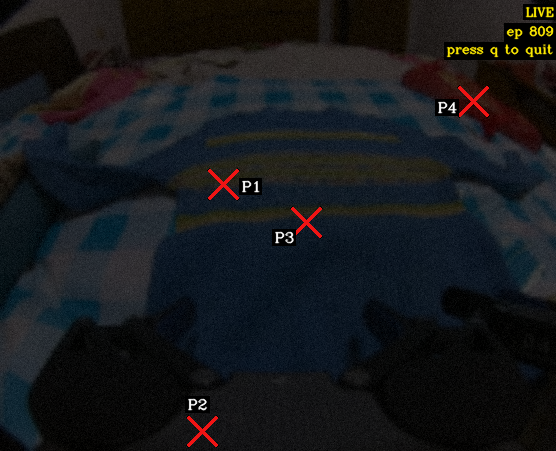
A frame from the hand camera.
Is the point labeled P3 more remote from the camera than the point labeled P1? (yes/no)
No
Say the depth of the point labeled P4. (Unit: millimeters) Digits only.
446
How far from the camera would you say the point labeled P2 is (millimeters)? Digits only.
41
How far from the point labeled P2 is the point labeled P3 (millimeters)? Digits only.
193
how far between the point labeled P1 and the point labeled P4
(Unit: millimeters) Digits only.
643
